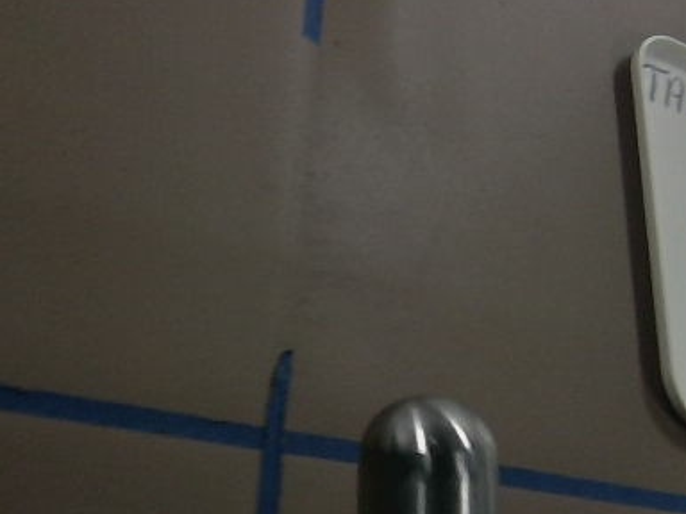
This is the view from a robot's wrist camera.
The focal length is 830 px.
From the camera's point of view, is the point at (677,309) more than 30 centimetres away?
yes

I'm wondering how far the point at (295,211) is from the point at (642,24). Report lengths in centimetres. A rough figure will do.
~31 centimetres

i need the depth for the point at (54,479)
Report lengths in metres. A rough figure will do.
~0.30 metres

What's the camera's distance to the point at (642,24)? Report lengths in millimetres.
~549 millimetres

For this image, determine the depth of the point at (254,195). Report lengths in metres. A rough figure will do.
~0.38 metres

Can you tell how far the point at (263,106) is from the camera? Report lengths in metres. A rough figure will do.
~0.39 metres

